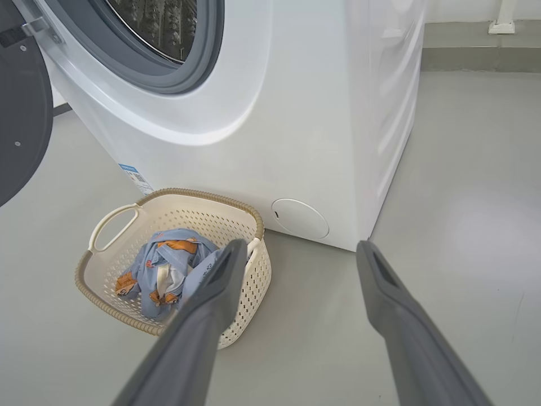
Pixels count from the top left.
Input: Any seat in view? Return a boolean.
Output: False
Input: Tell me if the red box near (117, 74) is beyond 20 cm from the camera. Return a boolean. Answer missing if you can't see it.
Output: missing
